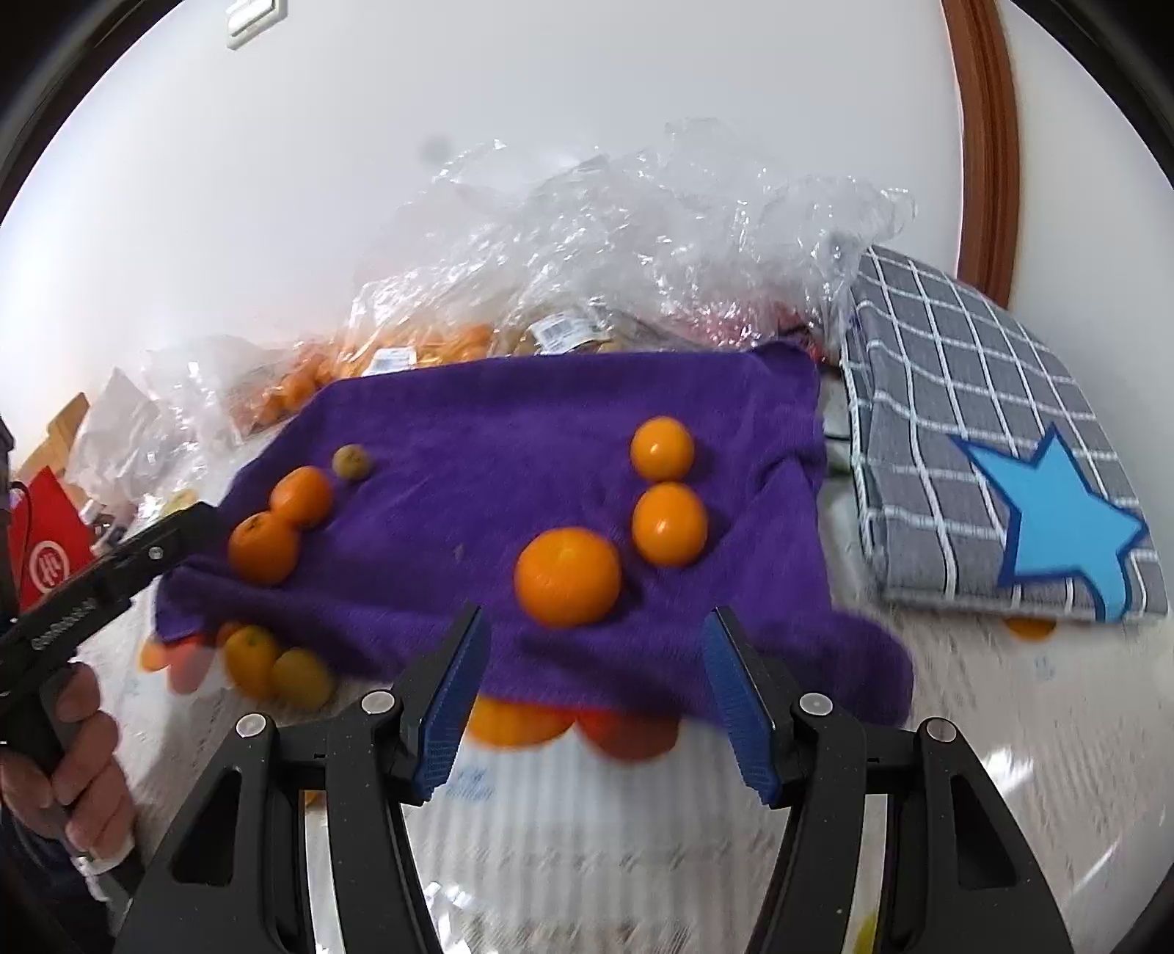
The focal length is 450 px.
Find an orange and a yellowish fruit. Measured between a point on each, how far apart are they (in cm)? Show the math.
Orange: pixel (569, 571), depth ≈ 16.1 cm
Yellowish fruit: pixel (303, 680), depth ≈ 14.5 cm
Difference in the image plane ≈ 11.9 cm
Depth difference = 16.1 - 14.5 = 1.6 cm
Distance = √(difference in the image plane² + depth difference²) = √(11.9² + 1.6²) = 12.0 cm
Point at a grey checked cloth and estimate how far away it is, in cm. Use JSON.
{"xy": [939, 365], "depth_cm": 23.0}
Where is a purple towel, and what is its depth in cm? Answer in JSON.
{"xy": [486, 455], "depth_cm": 26.7}
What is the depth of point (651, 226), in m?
0.309
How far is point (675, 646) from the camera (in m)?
0.127
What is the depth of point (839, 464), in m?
0.234
